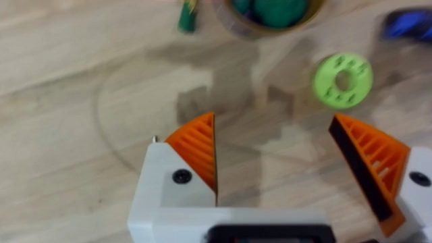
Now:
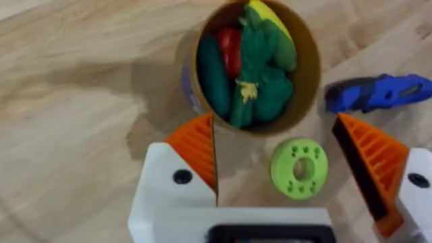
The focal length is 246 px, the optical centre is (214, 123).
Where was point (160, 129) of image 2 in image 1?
[230, 24]
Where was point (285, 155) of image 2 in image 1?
[327, 67]
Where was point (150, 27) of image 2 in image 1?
out of view
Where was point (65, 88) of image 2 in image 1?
out of view
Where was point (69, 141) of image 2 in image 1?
[167, 18]
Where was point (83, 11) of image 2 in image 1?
out of view
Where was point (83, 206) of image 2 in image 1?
[168, 66]
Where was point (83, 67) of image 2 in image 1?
out of view
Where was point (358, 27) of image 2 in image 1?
out of view
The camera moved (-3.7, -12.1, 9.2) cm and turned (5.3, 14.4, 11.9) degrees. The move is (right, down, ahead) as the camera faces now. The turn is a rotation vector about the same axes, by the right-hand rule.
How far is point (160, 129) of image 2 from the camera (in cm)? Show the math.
Same point in image 1: (230, 24)
Lens distortion: small
Corrected for the turn = (230, 24) rotated by (-5.3, -14.4, -11.9) degrees = (150, 53)
Disparity in y = 53 - 129 = -76 px
Pixels from centre = 53 - 123 = -70 px
Depth = (focal length * move down - pixels from centre * move ahead) / disparity = (246 * (-12.1) - (-70) * 9.2) / (-76) = (-2976.6 - (-644)) / (-76) = -2332.6 / (-76) = 30.7 cm
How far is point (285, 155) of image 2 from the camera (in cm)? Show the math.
Same point in image 1: (327, 67)
Lens distortion: small
Corrected for the turn = (327, 67) rotated by (-5.3, -14.4, -11.9) degrees = (247, 80)
Disparity in y = 80 - 155 = -75 px
Pixels from centre = 80 - 123 = -43 px
Depth = (focal length * move down - pixels from centre * move ahead) / disparity = (246 * (-12.1) - (-43) * 9.2) / (-75) = (-2976.6 - (-395.6)) / (-75) = -2581 / (-75) = 34.4 cm
